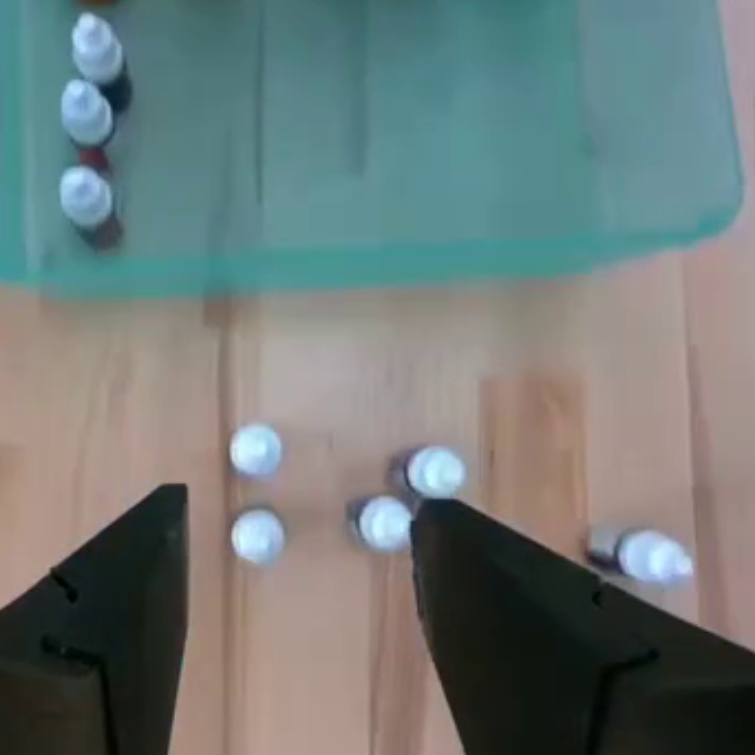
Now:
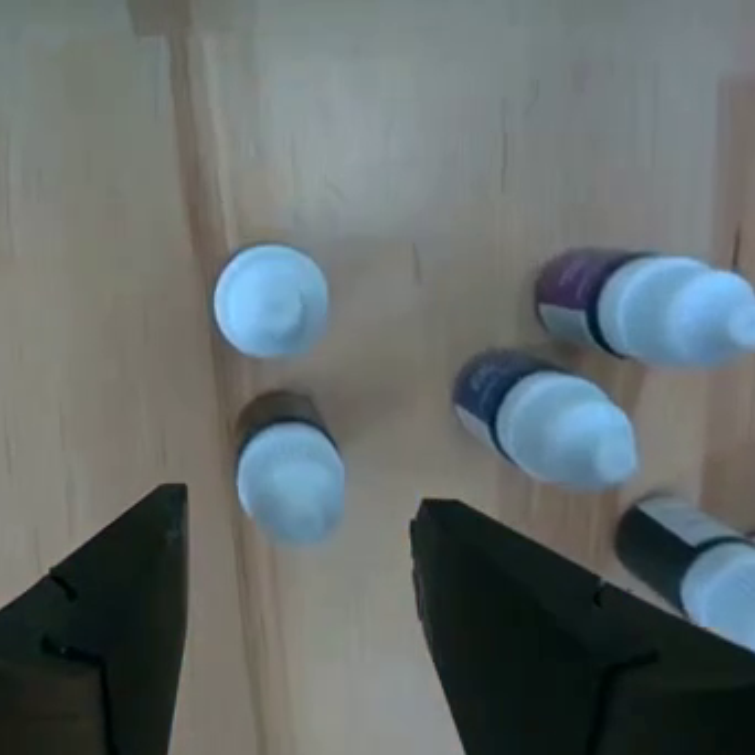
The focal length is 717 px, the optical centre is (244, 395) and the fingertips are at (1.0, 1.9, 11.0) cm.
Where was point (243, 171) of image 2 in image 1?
[249, 392]
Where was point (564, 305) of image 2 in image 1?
[397, 470]
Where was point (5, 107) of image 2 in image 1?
[138, 355]
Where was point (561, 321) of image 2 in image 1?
[397, 478]
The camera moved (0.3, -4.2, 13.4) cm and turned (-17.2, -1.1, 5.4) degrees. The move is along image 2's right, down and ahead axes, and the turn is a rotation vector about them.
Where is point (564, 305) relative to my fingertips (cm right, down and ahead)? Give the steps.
Same point in image 1: (397, 470)
Lens distortion: small
Without the rotation = (397, 470) rotated by (17.2, 1.1, -5.4) degrees = (410, 237)
Shift in x = 410 - 564 = -154 px
Pixels from centre = 410 - 244 = 166 px
Depth = (focal length * move right - pixels from centre * move ahead) / shift = (717 * 0.3 - 166 * 13.4) / (-154) = (215.1 - 2224.4) / (-154) = -2009.3 / (-154) = 13.0 cm
Right of the camera = (x - centre x) * depth / focal length = (564 - 244) * 13.0 / 717 = 5.8 cm
Down from the camera = (y - centre y) * depth / focal length = (305 - 395) * 13.0 / 717 = -1.6 cm
Offset = (right, down, depth) - fingertips = (5.8, -1.6, 13.0) - (1.0, 1.9, 11.0) = (4.8, -3.5, 2.0) cm
If I closed now, would that point be between the fingertips? no
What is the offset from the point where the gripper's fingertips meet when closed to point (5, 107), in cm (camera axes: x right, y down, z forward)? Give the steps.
Same point in image 1: (138, 355)
Lens distortion: small
Without the rotation = (138, 355) rotated by (17.2, 1.1, -5.4) degrees = (132, 140)
Shift in x = 132 - 5 = 127 px
Pixels from centre = 132 - 244 = -112 px
Depth = (focal length * move right - pixels from centre * move ahead) / shift = (717 * 0.3 - (-112) * 13.4) / 127 = (215.1 - (-1500.8)) / 127 = 1715.9 / 127 = 13.5 cm
Right of the camera = (x - centre x) * depth / focal length = (5 - 244) * 13.5 / 717 = -4.5 cm
Down from the camera = (y - centre y) * depth / focal length = (107 - 395) * 13.5 / 717 = -5.4 cm
Offset = (right, down, depth) - fingertips = (-4.5, -5.4, 13.5) - (1.0, 1.9, 11.0) = (-5.5, -7.3, 2.5) cm
If I closed now, would that point be between the fingertips? no
